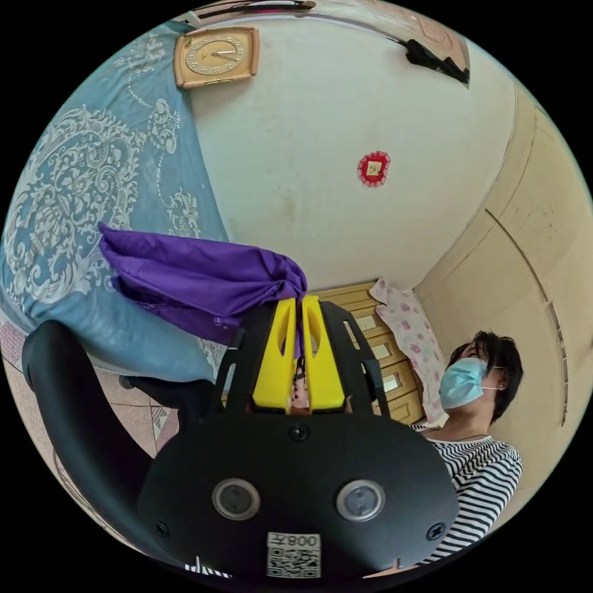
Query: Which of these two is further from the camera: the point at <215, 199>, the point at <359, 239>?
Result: The point at <359, 239>
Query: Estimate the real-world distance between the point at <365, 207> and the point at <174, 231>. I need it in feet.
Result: About 4.7 ft
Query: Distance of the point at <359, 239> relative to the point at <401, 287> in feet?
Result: About 5.8 ft
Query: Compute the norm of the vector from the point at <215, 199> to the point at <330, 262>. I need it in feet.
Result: About 4.3 ft
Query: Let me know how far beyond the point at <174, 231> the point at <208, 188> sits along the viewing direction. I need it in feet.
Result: About 1.1 ft
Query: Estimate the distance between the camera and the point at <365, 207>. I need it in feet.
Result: About 4.3 ft
